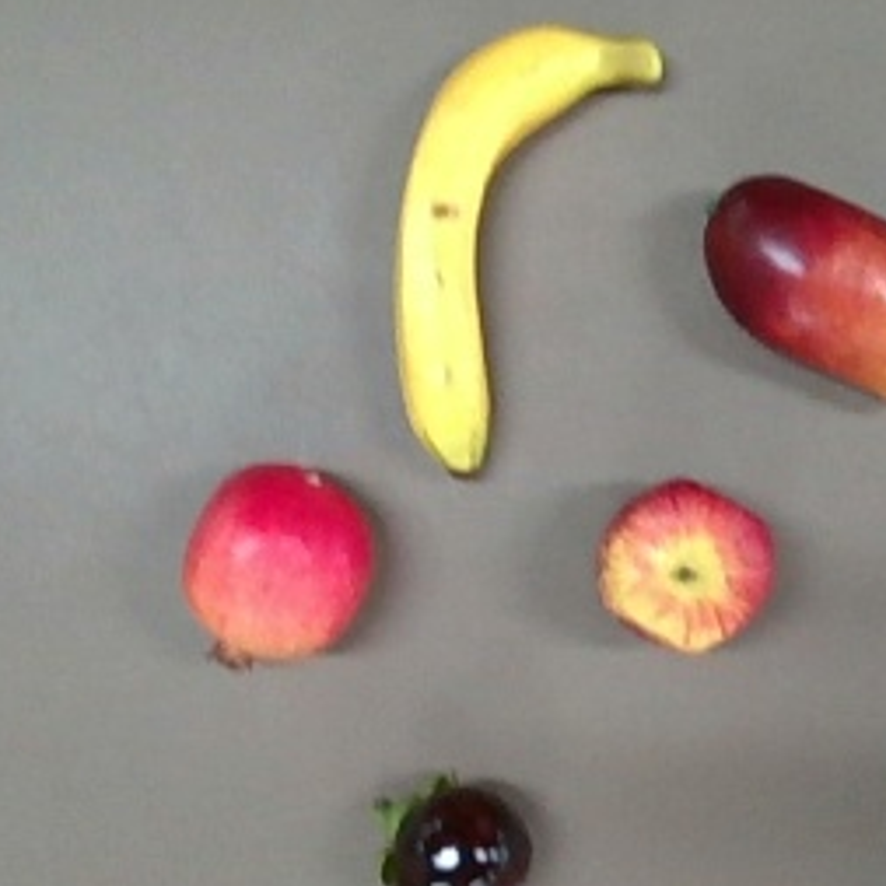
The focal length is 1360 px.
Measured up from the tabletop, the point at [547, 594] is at 0 millimetres.
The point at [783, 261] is 54 millimetres above the tabletop.
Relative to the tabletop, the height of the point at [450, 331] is 39 millimetres.
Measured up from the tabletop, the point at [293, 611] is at 61 millimetres.
